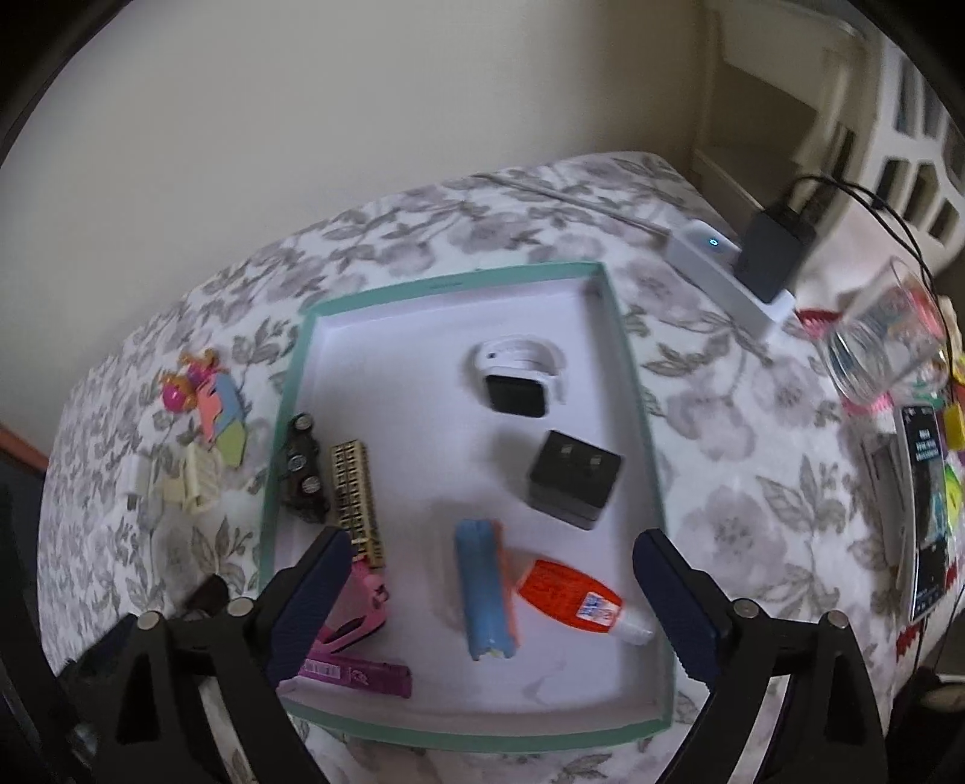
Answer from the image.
Question: Would turning the camera left swing it toward or away from the black toy car?
A) away from B) toward
Answer: B

Question: Moving sideways, through which edge could the black toy car leave the frame only after the longer trip: right or left?
A) left B) right
Answer: B

Question: If you cropped rows off the bottom of the photo one at a time, which of the black charger or the orange glue bottle at (573, 597) would disappear first?
A) the orange glue bottle B) the black charger
Answer: A

Question: With image x growing to the right, if the target is the purple lighter and the gripper is at the black charger, is the error (target x minus gripper x) negative or positive?
A) positive B) negative
Answer: B

Question: A pointer held at the gold patterned bar should indicate the black charger. Which way in the image does it aim horizontally, left or right?
A) left B) right
Answer: B

